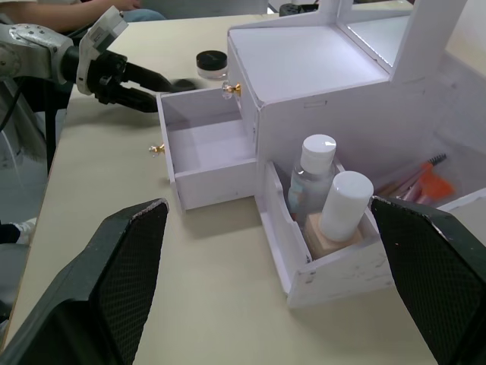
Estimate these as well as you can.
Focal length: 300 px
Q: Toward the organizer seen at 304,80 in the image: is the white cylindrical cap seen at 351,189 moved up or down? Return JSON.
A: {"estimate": "up"}
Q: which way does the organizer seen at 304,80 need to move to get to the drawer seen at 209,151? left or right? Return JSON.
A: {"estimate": "left"}
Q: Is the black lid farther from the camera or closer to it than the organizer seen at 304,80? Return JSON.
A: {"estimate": "farther"}
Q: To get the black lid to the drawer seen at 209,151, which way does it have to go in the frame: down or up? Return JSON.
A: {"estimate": "down"}
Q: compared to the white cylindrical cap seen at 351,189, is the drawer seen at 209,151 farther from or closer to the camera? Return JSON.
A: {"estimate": "farther"}
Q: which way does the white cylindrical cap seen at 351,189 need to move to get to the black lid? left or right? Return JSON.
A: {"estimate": "left"}
